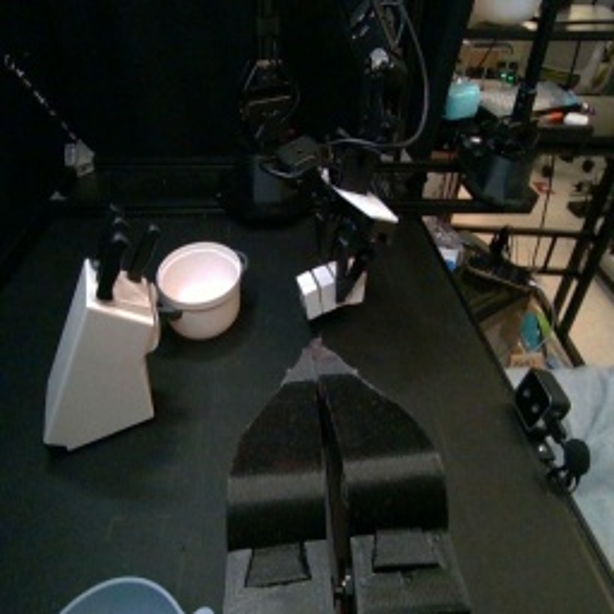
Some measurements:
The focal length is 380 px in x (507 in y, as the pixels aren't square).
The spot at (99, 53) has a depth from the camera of 82.6 cm.
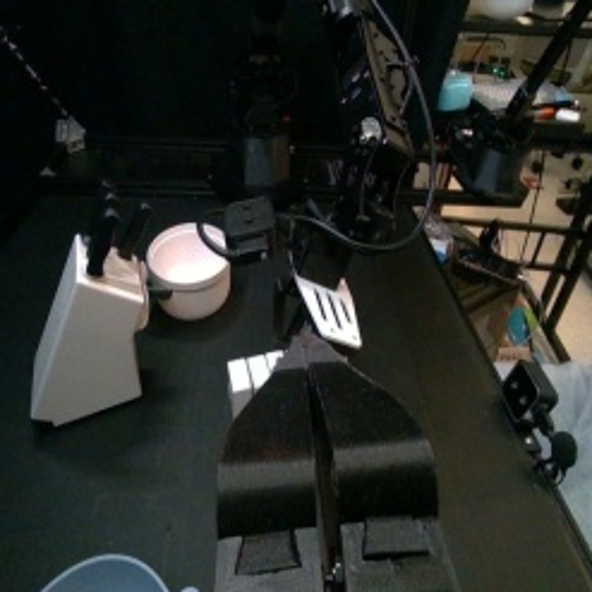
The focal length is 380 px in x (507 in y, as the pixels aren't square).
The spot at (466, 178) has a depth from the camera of 85.9 cm.
